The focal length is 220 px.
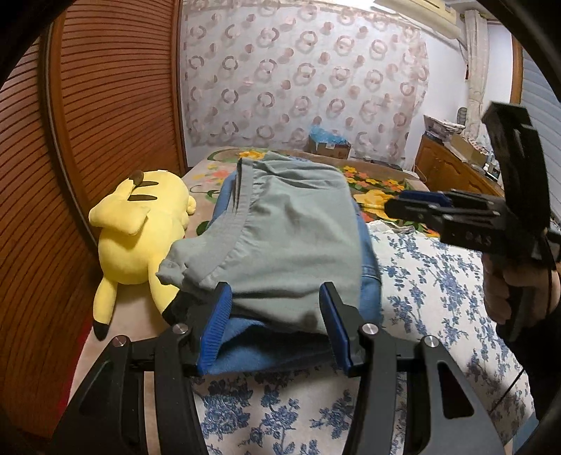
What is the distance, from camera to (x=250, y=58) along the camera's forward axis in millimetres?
1338

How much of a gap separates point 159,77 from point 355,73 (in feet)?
5.124

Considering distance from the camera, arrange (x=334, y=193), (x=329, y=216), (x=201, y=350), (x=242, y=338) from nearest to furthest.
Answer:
(x=201, y=350), (x=242, y=338), (x=329, y=216), (x=334, y=193)

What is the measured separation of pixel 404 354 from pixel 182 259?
0.512 feet

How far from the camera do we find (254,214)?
0.204m

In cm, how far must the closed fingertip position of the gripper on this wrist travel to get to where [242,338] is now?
4.4

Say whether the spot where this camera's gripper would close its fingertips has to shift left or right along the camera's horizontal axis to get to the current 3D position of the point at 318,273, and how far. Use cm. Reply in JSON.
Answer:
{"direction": "right", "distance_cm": 3.0}

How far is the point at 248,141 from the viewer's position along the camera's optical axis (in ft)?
6.048

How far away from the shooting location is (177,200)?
0.576 meters

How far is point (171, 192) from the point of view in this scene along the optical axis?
565 mm

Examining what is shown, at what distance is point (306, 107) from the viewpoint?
162.4 cm

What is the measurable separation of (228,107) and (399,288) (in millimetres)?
1913

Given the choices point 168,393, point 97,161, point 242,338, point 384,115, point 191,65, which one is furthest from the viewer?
point 384,115

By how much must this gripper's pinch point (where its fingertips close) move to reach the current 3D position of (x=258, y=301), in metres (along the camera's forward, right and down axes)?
(0.003, -0.011, 0.007)

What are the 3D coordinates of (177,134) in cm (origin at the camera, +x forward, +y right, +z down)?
(92.2, -48.9, -50.6)

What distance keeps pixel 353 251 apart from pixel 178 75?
1101mm

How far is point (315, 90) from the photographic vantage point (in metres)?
1.518

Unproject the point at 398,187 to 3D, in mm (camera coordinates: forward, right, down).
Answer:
(1115, 727, -291)

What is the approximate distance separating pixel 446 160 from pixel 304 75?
4.686ft

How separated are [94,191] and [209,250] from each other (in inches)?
23.00

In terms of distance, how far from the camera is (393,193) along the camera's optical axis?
3.418 feet

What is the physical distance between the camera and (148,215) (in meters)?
0.440

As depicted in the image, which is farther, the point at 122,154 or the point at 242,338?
the point at 122,154

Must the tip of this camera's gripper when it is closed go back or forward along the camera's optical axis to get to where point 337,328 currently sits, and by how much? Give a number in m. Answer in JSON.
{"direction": "back", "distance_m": 0.051}

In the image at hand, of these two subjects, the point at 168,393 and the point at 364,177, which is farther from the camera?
the point at 364,177

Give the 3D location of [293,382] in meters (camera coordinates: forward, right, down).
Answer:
(0.175, 0.018, 0.141)

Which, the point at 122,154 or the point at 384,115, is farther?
the point at 384,115
